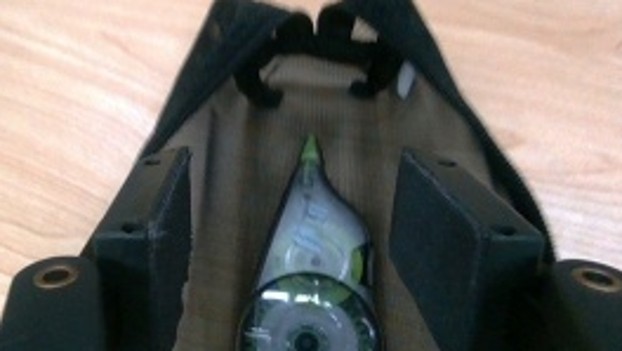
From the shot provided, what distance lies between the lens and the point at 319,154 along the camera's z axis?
0.659ft

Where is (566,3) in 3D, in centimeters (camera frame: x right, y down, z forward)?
(11.3, -7.7, 24.5)

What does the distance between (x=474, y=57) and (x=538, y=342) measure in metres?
0.18

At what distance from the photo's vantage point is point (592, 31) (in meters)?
0.24

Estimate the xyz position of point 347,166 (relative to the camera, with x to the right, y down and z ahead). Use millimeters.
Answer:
(14, -4, 210)

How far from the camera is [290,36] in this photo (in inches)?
7.33

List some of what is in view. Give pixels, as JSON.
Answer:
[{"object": "black pouch", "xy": [225, 38]}, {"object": "clear correction tape dispenser", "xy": [309, 323]}]

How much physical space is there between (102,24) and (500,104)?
0.605 feet

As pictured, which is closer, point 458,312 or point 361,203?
point 458,312

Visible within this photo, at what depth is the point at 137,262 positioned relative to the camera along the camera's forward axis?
6.8 centimetres

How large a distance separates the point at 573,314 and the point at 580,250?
148 millimetres

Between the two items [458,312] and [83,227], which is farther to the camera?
[83,227]

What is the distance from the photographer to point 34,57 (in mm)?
228

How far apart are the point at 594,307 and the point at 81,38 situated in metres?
0.23

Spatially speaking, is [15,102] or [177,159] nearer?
[177,159]

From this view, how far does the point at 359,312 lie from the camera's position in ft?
0.55

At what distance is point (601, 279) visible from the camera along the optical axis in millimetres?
75

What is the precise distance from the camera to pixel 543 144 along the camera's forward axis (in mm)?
216
